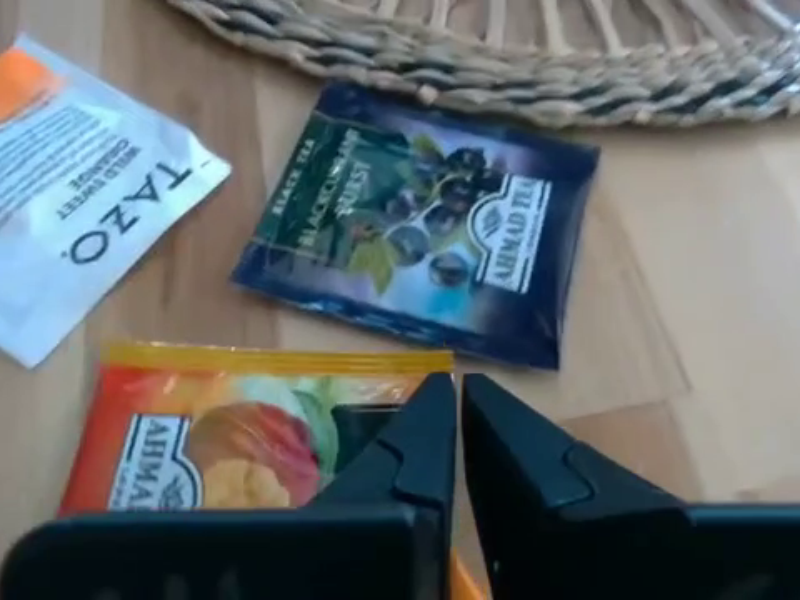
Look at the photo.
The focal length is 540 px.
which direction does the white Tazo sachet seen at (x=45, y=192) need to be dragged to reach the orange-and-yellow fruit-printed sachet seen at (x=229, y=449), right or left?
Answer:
Right.
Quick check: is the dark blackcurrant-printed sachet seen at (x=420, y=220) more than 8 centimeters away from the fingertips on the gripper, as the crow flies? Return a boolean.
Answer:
False
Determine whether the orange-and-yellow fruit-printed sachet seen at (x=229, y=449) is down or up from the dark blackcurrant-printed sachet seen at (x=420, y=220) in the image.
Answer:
Down.
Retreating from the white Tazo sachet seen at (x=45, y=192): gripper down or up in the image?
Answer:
Down.
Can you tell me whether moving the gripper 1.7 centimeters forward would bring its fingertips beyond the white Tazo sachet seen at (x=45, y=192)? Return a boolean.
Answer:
False
